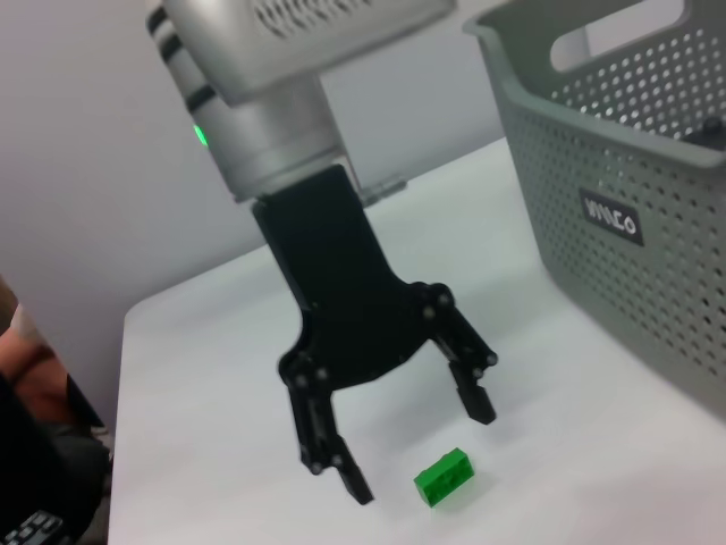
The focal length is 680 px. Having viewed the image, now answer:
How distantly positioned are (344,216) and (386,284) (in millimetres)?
40

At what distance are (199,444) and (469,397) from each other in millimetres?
217

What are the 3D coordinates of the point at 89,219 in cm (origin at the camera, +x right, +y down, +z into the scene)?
(-29.1, -5.7, 71.7)

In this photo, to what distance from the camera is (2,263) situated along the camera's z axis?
27.90 inches

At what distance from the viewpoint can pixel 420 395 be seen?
457 millimetres

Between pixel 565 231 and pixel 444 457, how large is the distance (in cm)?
16.0

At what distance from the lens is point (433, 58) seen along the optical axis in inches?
30.34

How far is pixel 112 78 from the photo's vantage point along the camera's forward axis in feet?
2.21

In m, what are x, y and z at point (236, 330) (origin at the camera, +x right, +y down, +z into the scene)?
(-0.121, 0.051, 0.622)

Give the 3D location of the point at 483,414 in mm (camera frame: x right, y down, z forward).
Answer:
(63, 78, 382)

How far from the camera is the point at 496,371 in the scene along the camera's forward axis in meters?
0.45

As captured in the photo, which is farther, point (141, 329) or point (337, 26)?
point (141, 329)

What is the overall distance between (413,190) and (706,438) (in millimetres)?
462

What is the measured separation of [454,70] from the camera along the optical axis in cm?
78.3

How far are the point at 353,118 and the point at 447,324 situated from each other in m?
0.46

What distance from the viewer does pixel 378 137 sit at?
2.576 ft

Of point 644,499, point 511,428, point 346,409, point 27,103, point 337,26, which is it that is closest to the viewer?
point 337,26

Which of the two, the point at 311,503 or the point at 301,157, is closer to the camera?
the point at 301,157

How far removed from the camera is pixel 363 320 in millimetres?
335

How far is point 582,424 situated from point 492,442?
0.168 feet

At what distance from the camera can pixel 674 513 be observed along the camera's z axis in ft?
1.06

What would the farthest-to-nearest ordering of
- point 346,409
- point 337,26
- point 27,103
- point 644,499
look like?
point 27,103 > point 346,409 > point 644,499 > point 337,26

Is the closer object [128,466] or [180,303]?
[128,466]
